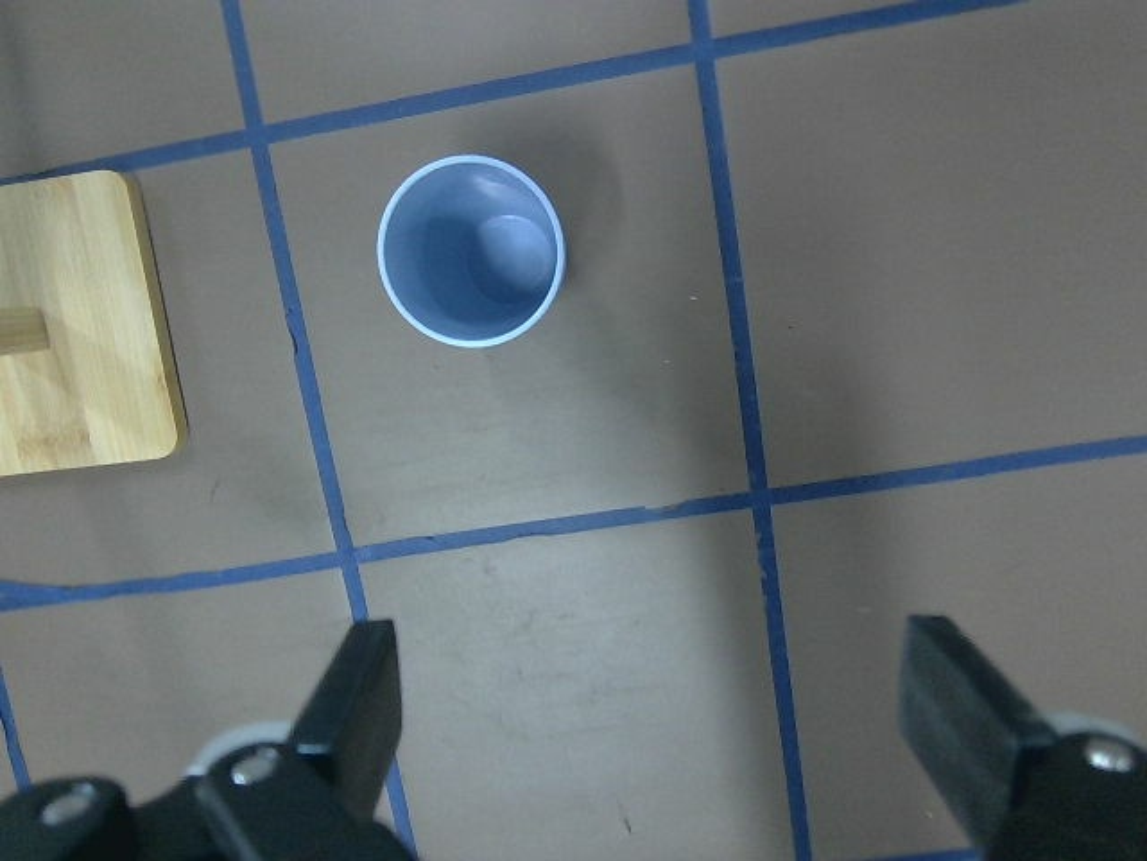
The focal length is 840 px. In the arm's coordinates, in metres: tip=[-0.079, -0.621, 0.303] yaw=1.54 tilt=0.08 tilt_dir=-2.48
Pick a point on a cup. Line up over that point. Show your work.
Cup: at (472, 243)
Where the gripper would land: (649, 417)
Error right in the picture ≈ -0.093 m
Error up in the picture ≈ 0.095 m
Picture right, in the arm's axes = (cos(yaw), sin(yaw)) = (cos(1.54), sin(1.54)) = (0.031, 1.000)
Picture up, in the arm's axes = (-sin(yaw), cos(yaw)) = (-1.000, 0.031)
Move = error right × picture right + error up × picture up = -0.093 × (0.031, 1.000) + 0.095 × (-1.000, 0.031) = (-0.098, -0.090) m
New position = tip + move = (-0.079, -0.621) + (-0.098, -0.090) = (-0.177, -0.711) m
Distance to move = √((-0.098)² + (-0.090)²) = 0.133 m
Lined up before moving (within 0.02 m)? 0.133 ≥ 0.02, so no
